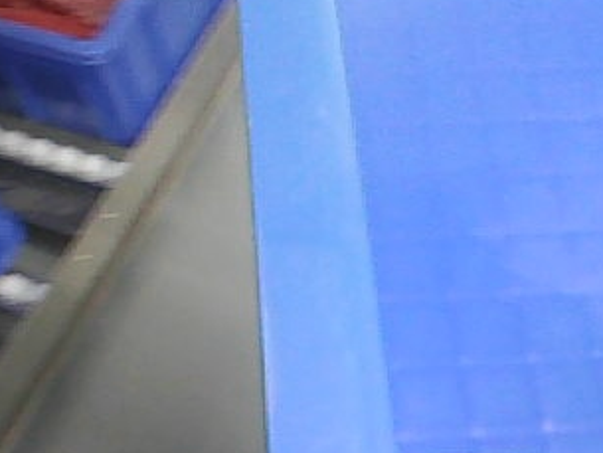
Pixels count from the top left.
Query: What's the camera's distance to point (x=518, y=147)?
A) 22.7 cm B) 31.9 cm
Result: B)
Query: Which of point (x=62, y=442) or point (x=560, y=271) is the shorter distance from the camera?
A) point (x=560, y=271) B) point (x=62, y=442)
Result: A)
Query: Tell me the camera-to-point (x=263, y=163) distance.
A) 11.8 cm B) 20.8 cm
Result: A)
